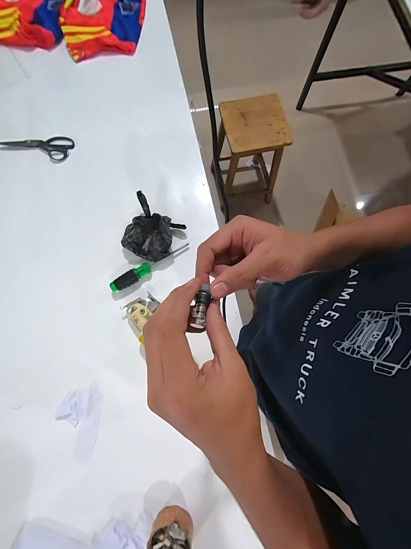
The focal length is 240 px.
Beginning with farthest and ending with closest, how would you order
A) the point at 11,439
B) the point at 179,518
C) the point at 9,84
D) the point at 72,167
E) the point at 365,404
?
the point at 9,84, the point at 72,167, the point at 11,439, the point at 179,518, the point at 365,404

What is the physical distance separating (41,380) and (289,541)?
0.578 meters

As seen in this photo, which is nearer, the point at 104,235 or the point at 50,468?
the point at 50,468

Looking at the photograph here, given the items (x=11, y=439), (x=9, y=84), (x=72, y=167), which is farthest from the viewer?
(x=9, y=84)

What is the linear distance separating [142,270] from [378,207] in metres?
1.983

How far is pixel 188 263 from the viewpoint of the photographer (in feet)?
2.119

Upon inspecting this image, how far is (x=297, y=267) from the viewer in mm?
259

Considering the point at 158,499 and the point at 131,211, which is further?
the point at 131,211

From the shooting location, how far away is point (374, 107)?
167.5cm

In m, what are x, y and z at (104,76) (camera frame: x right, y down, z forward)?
(-0.338, -0.661, 0.820)

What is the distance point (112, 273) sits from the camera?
0.646 m

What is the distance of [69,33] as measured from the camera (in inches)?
31.72

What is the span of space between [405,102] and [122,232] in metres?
2.083

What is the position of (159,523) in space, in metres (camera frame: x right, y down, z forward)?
(-0.089, 0.479, 0.473)

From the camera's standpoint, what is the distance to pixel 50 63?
80.6 centimetres

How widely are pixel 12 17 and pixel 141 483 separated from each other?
1.417 meters

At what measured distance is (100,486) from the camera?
520mm

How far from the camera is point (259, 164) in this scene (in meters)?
1.593

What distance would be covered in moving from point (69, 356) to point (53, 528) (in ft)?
1.089

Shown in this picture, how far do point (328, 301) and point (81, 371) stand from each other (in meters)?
0.571

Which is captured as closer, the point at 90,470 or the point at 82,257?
the point at 90,470

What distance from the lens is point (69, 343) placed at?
0.615 meters

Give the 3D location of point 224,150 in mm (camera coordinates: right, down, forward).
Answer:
(117, -747, 1479)
